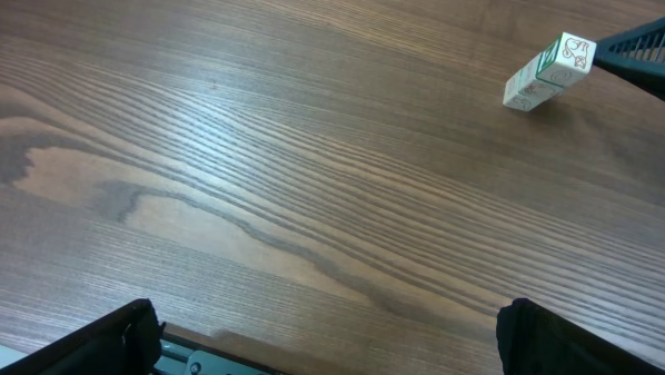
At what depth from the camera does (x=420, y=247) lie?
0.362 metres

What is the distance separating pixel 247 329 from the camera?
1.142ft

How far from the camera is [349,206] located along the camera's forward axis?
1.209 ft

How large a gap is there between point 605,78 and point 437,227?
256mm

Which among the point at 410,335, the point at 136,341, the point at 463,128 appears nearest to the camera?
the point at 136,341

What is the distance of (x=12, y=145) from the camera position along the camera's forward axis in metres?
0.378

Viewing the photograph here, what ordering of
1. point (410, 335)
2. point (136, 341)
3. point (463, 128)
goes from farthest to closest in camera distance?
point (463, 128)
point (410, 335)
point (136, 341)

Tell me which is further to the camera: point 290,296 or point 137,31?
point 137,31

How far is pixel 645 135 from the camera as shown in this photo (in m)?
0.383

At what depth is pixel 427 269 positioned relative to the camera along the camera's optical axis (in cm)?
35.8

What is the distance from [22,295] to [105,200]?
0.387 ft

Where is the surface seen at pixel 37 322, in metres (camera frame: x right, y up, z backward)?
(-0.287, -0.131, -0.349)

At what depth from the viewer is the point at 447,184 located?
37.3 centimetres

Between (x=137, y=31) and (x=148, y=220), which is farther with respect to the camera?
(x=137, y=31)

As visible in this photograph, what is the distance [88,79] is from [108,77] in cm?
2.2

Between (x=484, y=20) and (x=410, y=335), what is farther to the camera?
(x=484, y=20)

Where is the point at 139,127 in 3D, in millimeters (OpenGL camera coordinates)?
(-203, 63, -381)

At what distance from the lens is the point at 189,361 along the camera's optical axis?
0.327 m

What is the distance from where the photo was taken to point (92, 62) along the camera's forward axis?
0.393m

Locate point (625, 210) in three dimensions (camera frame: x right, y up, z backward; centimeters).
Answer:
(30.6, -2.4, -36.9)

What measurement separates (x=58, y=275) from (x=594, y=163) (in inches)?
22.15

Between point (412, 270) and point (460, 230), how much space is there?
0.213ft

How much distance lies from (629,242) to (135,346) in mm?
450
